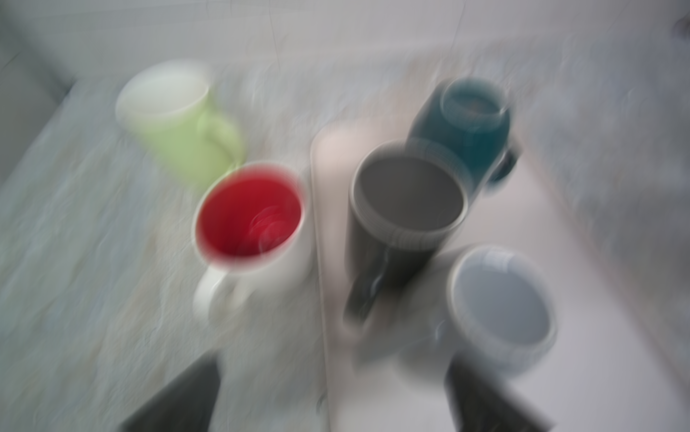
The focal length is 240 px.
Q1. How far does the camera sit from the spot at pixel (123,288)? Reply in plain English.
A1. 239mm.

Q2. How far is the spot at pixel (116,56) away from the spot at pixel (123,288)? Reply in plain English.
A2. Roughly 422mm in a straight line.

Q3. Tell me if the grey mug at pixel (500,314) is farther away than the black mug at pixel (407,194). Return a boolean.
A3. false

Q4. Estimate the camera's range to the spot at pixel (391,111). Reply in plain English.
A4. It's 356mm away.

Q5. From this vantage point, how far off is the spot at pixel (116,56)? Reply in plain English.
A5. About 423mm.

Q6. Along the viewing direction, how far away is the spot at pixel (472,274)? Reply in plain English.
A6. Looks like 126mm.

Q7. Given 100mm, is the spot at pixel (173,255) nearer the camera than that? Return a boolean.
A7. false

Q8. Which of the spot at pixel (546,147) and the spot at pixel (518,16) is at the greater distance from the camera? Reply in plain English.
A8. It's the spot at pixel (518,16).

